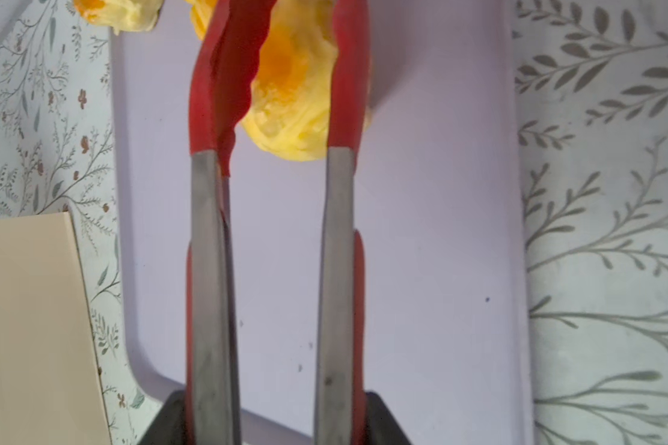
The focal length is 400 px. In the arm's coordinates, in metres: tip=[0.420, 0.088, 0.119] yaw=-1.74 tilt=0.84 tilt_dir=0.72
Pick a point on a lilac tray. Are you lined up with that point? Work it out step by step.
Lilac tray: pixel (421, 271)
Where the gripper would land, going straight down: (428, 314)
Error right in the image ≈ -0.003 m
Error up in the image ≈ 0.017 m
Image right, in the arm's axes = (cos(yaw), sin(yaw)) = (cos(-1.74), sin(-1.74)) = (-0.168, -0.986)
Image up, in the arm's axes = (-sin(yaw), cos(yaw)) = (0.986, -0.168)
Move = error right * image right + error up * image up = -0.003 * (-0.168, -0.986) + 0.017 * (0.986, -0.168) = (0.017, 0.000) m
New position = tip + move = (0.420, 0.088) + (0.017, 0.000) = (0.437, 0.088) m
Distance to move = sqrt(0.017^2 + 0.000^2) = 0.017 m
Lined up (within 0.02 m)? 0.017 < 0.02, so yes
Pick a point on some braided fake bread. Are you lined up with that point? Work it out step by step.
Braided fake bread: pixel (292, 84)
Where the gripper would land, going straight down: (428, 314)
Error right in the image ≈ -0.037 m
Error up in the image ≈ 0.089 m
Image right, in the arm's axes = (cos(yaw), sin(yaw)) = (cos(-1.74), sin(-1.74)) = (-0.168, -0.986)
Image up, in the arm's axes = (-sin(yaw), cos(yaw)) = (0.986, -0.168)
Move = error right * image right + error up * image up = -0.037 * (-0.168, -0.986) + 0.089 * (0.986, -0.168) = (0.094, 0.022) m
New position = tip + move = (0.420, 0.088) + (0.094, 0.022) = (0.514, 0.110) m
Distance to move = sqrt(0.094^2 + 0.022^2) = 0.097 m
Lined up (within 0.02 m)? 0.097 >= 0.02, so no
